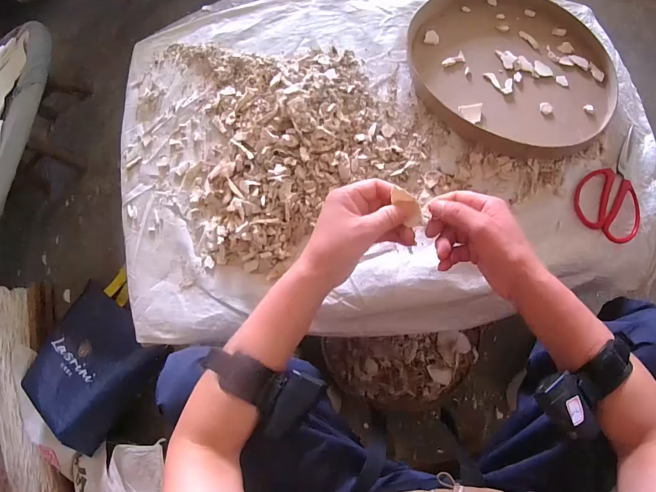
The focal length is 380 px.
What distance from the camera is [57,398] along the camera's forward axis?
66.5 cm

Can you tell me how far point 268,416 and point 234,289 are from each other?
21.9 cm

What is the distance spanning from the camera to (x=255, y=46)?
569mm

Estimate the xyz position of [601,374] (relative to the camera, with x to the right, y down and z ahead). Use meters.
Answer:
(0.231, 0.101, 0.246)

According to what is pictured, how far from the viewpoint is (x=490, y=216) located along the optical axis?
0.30m

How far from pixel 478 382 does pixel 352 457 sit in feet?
1.29

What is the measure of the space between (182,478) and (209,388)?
0.08 metres

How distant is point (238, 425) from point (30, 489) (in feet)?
3.60

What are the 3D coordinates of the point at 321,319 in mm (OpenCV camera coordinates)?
(-8, 91, 463)

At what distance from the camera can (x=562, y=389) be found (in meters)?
0.26

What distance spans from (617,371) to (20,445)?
1359 mm

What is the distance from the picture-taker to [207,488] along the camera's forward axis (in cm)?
24.9

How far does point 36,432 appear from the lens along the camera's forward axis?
2.634 feet

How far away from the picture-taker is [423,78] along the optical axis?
18.61 inches

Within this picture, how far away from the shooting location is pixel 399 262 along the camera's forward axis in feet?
1.48

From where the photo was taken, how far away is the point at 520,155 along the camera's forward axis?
0.44m

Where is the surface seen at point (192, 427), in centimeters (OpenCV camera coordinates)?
(-12.2, 15.7, 29.4)

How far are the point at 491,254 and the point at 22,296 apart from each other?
1.23m
